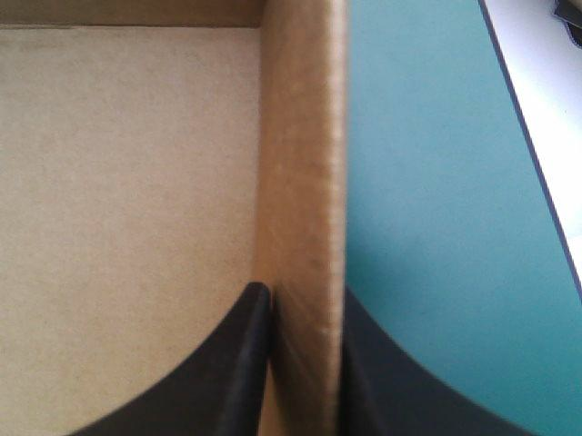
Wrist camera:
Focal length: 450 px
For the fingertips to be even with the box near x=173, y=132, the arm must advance 5.3 cm.
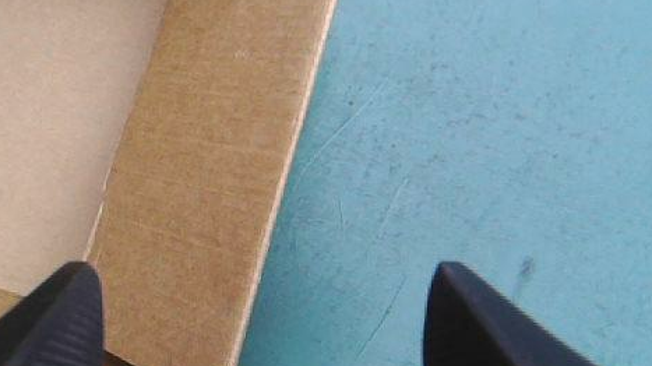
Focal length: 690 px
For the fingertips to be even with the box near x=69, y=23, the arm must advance 25.9 cm.
